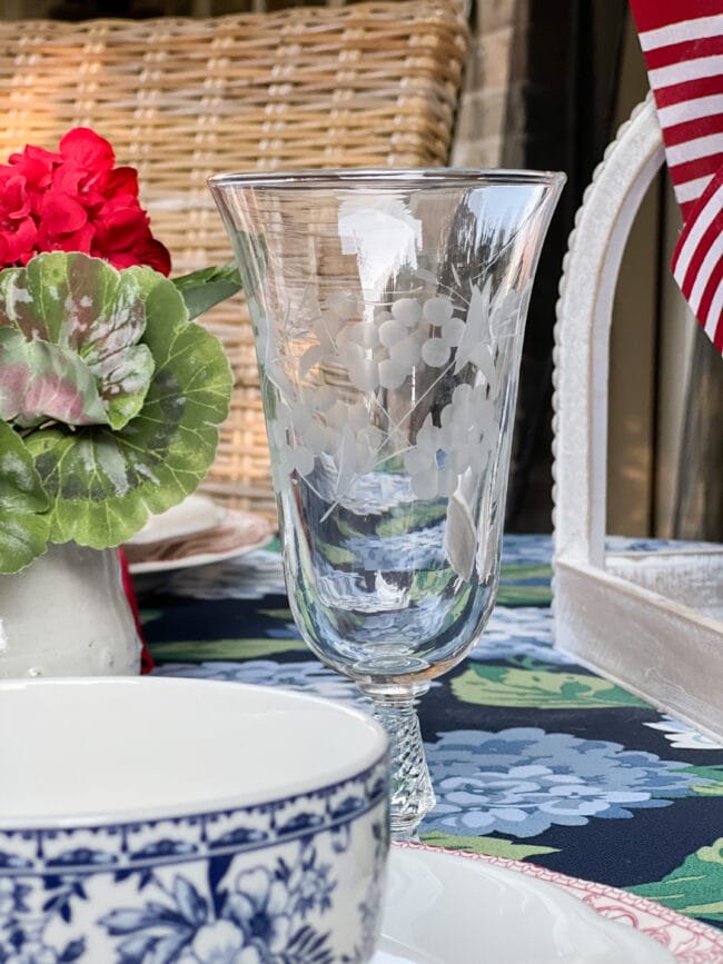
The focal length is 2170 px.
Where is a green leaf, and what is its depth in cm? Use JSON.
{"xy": [150, 441], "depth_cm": 63.9}
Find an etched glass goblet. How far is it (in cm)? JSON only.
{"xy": [387, 414], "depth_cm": 53.1}
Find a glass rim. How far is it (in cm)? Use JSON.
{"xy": [384, 177], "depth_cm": 52.0}
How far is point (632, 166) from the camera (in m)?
0.750
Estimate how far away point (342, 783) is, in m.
0.400
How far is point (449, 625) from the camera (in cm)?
54.5
